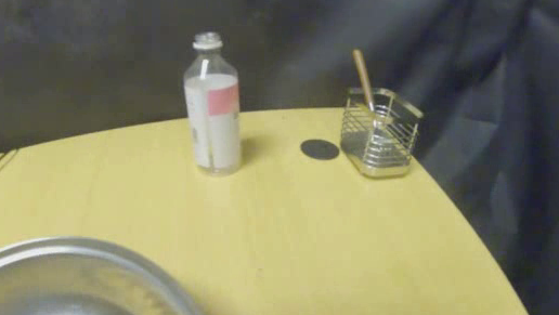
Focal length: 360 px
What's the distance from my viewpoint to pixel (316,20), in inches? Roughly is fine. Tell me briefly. Pixel (316,20) lies at roughly 21 in from the camera.
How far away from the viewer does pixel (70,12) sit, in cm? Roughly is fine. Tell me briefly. Pixel (70,12) appears at a camera distance of 41 cm.
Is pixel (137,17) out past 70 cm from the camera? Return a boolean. False
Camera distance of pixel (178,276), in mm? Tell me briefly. Along the camera's viewing axis, pixel (178,276) is 296 mm out.
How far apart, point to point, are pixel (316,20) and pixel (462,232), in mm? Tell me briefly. A string stretched from pixel (316,20) to pixel (462,232) would measure 409 mm.
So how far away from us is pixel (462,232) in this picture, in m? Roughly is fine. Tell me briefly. The depth of pixel (462,232) is 0.37 m.
